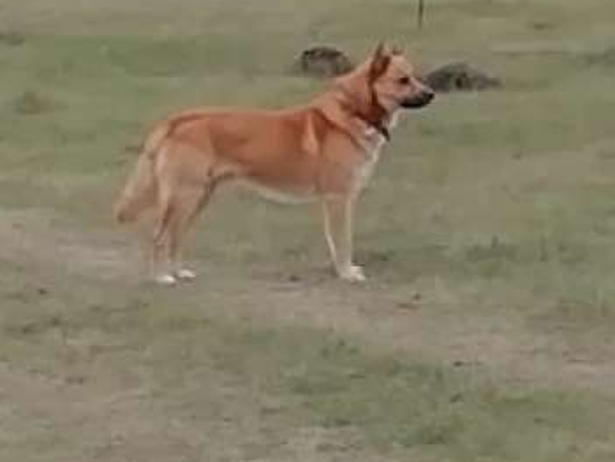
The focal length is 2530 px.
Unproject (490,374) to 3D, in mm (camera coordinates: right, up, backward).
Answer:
(672, -527, -9300)

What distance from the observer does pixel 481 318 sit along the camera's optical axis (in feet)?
34.0

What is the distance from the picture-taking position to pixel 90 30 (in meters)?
21.8

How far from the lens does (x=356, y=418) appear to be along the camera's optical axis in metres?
8.69

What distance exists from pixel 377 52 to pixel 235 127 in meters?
0.84

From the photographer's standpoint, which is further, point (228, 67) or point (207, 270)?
point (228, 67)

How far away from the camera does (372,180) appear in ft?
45.5

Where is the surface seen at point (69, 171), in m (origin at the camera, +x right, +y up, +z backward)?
(-1.35, 0.34, -14.43)

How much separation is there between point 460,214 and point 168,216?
2123 millimetres

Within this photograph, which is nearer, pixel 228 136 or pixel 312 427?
pixel 312 427

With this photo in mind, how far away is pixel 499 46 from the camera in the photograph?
2008 centimetres

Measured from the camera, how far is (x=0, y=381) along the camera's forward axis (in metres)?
9.35

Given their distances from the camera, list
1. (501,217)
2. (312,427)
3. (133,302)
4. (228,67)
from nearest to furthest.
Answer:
(312,427), (133,302), (501,217), (228,67)

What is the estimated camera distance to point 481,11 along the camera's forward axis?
22.5m

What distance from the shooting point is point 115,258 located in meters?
11.8

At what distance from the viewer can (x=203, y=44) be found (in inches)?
809

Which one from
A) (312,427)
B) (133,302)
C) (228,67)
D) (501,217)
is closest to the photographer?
(312,427)

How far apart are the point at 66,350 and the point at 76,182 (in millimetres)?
4234

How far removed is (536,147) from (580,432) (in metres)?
6.69

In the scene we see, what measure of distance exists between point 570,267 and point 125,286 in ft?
6.50

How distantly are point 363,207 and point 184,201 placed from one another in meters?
2.13

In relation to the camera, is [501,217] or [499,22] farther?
[499,22]

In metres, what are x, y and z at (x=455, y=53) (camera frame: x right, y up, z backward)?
(1.16, 1.39, -19.76)
